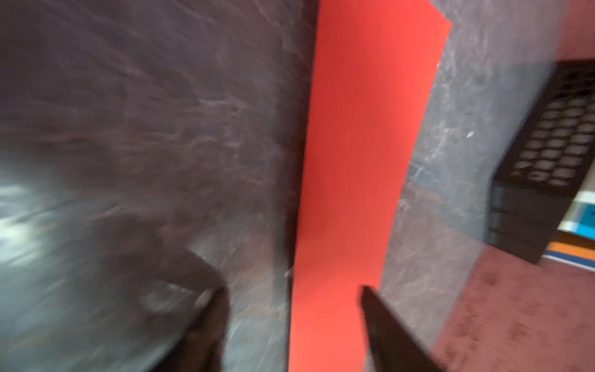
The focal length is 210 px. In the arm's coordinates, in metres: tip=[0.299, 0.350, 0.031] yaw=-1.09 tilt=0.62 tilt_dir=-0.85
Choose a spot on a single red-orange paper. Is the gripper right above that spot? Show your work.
Single red-orange paper: pixel (360, 145)
Where the gripper would land: (275, 275)
Gap right in the picture ≈ 0.056 m
Gap up in the picture ≈ 0.059 m
Picture right, in the arm's axes = (cos(yaw), sin(yaw)) = (cos(-1.09), sin(-1.09)) = (0.462, -0.887)
Picture up, in the arm's axes = (-sin(yaw), cos(yaw)) = (0.887, 0.462)
Move = gap right × picture right + gap up × picture up = 0.056 × (0.462, -0.887) + 0.059 × (0.887, 0.462) = (0.078, -0.022) m
Goal = tip + move = (0.299, 0.350) + (0.078, -0.022) = (0.377, 0.328) m
Distance to move = √(0.078² + (-0.022)²) = 0.081 m
Lined up (within 0.02 m)? 0.081 ≥ 0.02, so no
